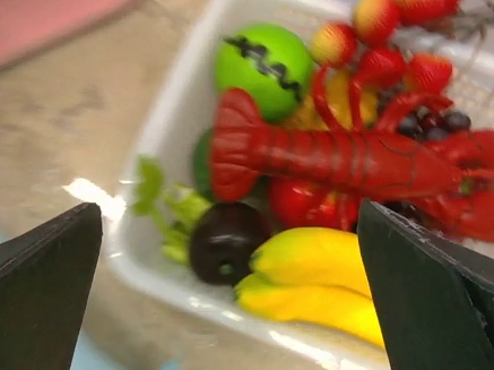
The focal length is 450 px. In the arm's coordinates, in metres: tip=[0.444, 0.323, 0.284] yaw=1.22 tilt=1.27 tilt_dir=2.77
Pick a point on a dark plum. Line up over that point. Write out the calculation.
Dark plum: pixel (223, 240)
Spot straight below the gripper: (215, 276)
Error right in the picture ~ 0.005 m
Error up in the picture ~ 0.022 m
Picture right, in the arm's axes = (cos(yaw), sin(yaw)) = (cos(1.22), sin(1.22)) = (0.344, 0.939)
Picture up, in the arm's axes = (-sin(yaw), cos(yaw)) = (-0.939, 0.344)
Move = error right * picture right + error up * picture up = 0.005 * (0.344, 0.939) + 0.022 * (-0.939, 0.344) = (-0.019, 0.012) m
New position = tip + move = (0.444, 0.323) + (-0.019, 0.012) = (0.425, 0.335) m
Distance to move = sqrt((-0.019)**2 + 0.012**2) = 0.022 m
Lined up before moving (within 0.02 m)? 0.022 >= 0.02, so no
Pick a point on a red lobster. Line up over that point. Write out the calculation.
Red lobster: pixel (336, 155)
Spot straight below the gripper: (215, 276)
Error right in the picture ~ 0.080 m
Error up in the picture ~ 0.076 m
Picture right, in the arm's axes = (cos(yaw), sin(yaw)) = (cos(1.22), sin(1.22)) = (0.344, 0.939)
Picture up, in the arm's axes = (-sin(yaw), cos(yaw)) = (-0.939, 0.344)
Move = error right * picture right + error up * picture up = 0.080 * (0.344, 0.939) + 0.076 * (-0.939, 0.344) = (-0.044, 0.101) m
New position = tip + move = (0.444, 0.323) + (-0.044, 0.101) = (0.400, 0.424) m
Distance to move = sqrt((-0.044)**2 + 0.101**2) = 0.110 m
Lined up before moving (within 0.02 m)? 0.110 >= 0.02, so no
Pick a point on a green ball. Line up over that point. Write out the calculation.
Green ball: pixel (263, 70)
Spot straight below the gripper: (215, 276)
Error right in the picture ~ 0.032 m
Error up in the picture ~ 0.143 m
Picture right, in the arm's axes = (cos(yaw), sin(yaw)) = (cos(1.22), sin(1.22)) = (0.344, 0.939)
Picture up, in the arm's axes = (-sin(yaw), cos(yaw)) = (-0.939, 0.344)
Move = error right * picture right + error up * picture up = 0.032 * (0.344, 0.939) + 0.143 * (-0.939, 0.344) = (-0.123, 0.079) m
New position = tip + move = (0.444, 0.323) + (-0.123, 0.079) = (0.321, 0.402) m
Distance to move = sqrt((-0.123)**2 + 0.079**2) = 0.146 m
Lined up before moving (within 0.02 m)? 0.146 >= 0.02, so no
